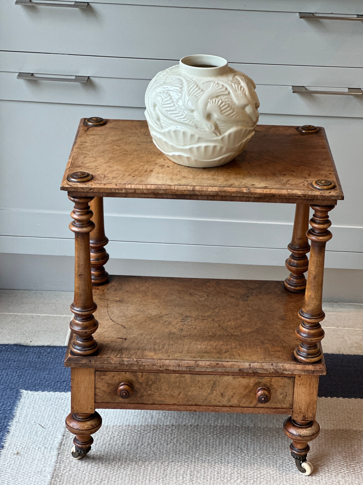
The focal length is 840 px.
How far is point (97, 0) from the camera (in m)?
1.967
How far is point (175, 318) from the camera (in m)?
1.812
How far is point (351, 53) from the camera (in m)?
2.009
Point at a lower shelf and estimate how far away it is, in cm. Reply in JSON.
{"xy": [196, 326], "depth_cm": 178.7}
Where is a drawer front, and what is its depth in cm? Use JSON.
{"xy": [193, 390], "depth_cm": 172.6}
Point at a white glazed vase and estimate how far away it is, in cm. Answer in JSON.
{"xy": [201, 111], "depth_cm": 151.3}
